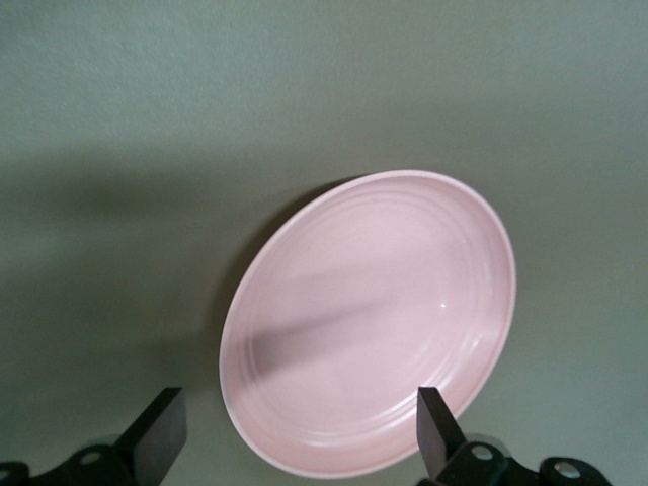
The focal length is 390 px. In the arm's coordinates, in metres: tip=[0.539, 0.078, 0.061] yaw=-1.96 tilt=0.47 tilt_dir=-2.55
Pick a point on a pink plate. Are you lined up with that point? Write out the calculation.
Pink plate: at (379, 296)
Spot straight below the gripper: (265, 325)
Offset right in the image ≈ 0.074 m
Offset up in the image ≈ 0.000 m
Image right, in the arm's axes = (cos(yaw), sin(yaw)) = (cos(-1.96), sin(-1.96)) = (-0.379, -0.925)
Image up, in the arm's axes = (-sin(yaw), cos(yaw)) = (0.925, -0.379)
Move = offset right * image right + offset up * image up = 0.074 * (-0.379, -0.925) + 0.000 * (0.925, -0.379) = (-0.028, -0.068) m
Target = tip + move = (0.539, 0.078) + (-0.028, -0.068) = (0.511, 0.010) m
Length of the move = sqrt((-0.028)^2 + (-0.068)^2) = 0.074 m
Lined up (within 0.02 m)? 0.074 >= 0.02, so no
